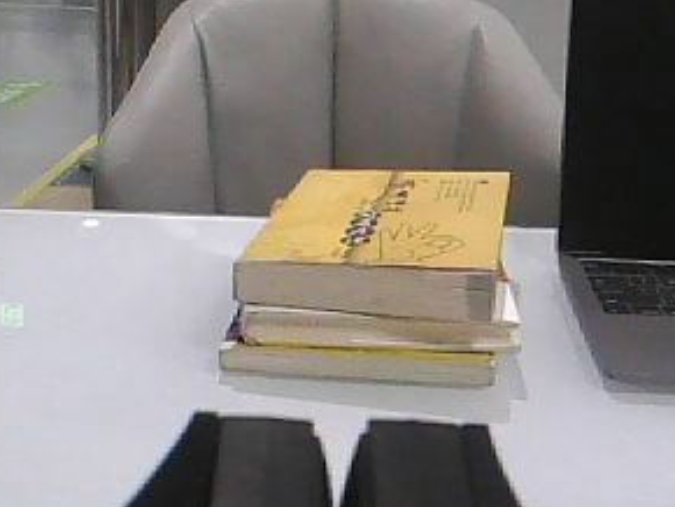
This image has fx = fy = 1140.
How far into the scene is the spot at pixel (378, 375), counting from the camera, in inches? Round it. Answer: 25 in.
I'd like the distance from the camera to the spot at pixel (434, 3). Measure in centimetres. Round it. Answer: 119 cm.
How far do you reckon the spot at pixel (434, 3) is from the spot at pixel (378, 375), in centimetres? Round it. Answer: 66 cm.
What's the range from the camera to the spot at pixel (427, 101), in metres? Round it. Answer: 1.16 m.
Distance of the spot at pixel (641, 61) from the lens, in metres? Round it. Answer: 0.80 m.
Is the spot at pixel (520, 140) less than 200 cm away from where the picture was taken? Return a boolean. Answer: True
